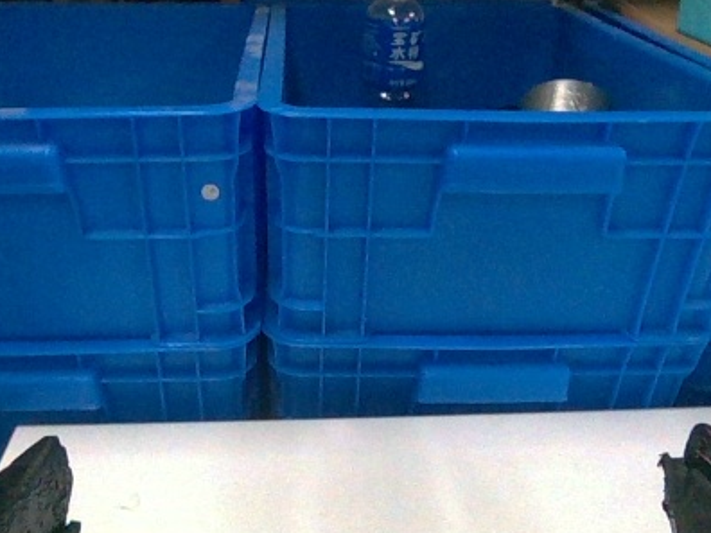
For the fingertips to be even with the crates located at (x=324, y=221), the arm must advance 13 inches.
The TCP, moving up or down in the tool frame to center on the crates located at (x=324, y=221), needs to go 4 inches down.
